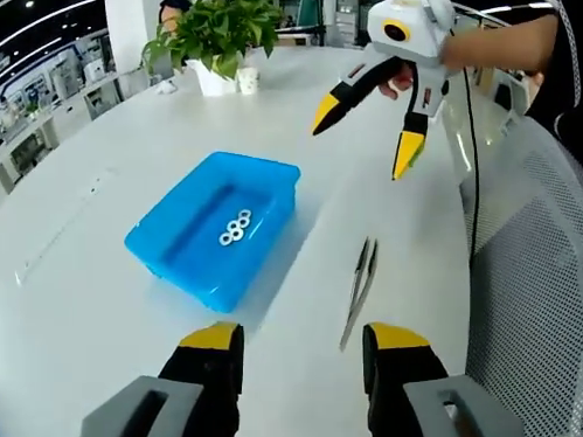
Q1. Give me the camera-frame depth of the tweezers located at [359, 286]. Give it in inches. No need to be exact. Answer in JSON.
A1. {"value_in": 9}

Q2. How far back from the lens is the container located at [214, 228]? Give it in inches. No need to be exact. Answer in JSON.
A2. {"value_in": 11}

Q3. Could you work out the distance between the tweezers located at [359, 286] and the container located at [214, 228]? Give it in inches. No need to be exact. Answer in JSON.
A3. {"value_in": 7}

